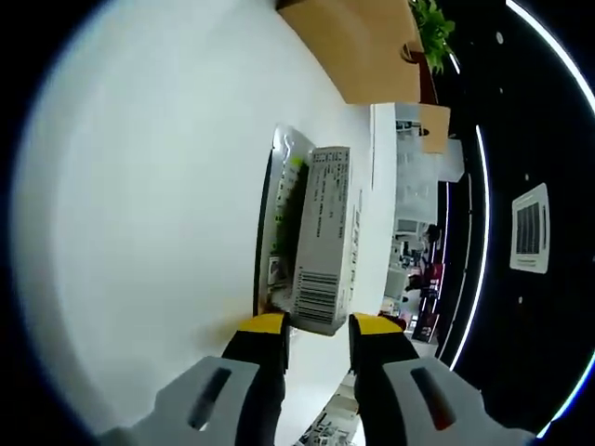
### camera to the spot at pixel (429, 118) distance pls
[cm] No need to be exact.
Roughly 18 centimetres.

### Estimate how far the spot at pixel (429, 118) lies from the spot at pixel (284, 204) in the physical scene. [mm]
Roughly 210 millimetres.

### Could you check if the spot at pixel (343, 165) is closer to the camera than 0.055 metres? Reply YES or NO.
NO.

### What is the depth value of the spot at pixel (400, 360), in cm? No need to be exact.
Roughly 6 centimetres.

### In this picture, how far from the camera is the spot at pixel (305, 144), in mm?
Roughly 142 millimetres.

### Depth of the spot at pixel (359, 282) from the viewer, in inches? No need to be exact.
Roughly 14 inches.

